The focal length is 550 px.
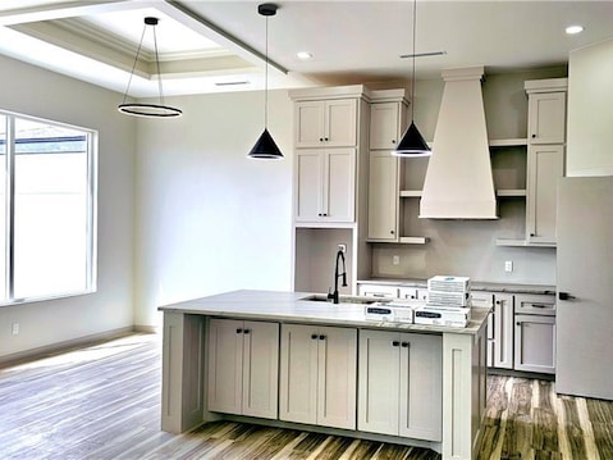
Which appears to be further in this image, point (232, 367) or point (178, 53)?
point (178, 53)

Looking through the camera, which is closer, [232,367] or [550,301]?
[232,367]

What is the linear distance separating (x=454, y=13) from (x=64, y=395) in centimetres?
459

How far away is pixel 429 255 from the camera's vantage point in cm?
636

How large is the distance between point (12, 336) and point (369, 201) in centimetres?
409

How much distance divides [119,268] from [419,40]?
16.1 feet

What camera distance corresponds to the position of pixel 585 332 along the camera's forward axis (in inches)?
186

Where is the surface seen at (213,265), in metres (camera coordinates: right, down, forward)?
(-1.23, 0.48, 7.45)

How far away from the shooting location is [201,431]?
4066 mm

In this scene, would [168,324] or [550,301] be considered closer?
[168,324]

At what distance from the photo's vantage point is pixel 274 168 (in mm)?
7092

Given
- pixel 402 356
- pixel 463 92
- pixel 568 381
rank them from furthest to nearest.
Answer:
pixel 463 92
pixel 568 381
pixel 402 356

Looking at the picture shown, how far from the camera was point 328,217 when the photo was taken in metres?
6.23

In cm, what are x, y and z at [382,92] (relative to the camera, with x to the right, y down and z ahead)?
(86, -155, 620)

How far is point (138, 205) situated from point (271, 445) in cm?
487

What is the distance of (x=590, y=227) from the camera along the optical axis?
4.70m

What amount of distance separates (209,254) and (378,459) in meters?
4.45

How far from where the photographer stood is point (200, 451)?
370cm

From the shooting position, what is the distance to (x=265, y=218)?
7.14 meters

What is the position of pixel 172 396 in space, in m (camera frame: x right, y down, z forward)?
(-0.96, 1.19, 4.04)

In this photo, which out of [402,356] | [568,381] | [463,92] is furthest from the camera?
[463,92]

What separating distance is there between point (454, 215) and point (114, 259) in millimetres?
4470

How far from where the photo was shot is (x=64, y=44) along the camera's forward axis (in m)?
5.61
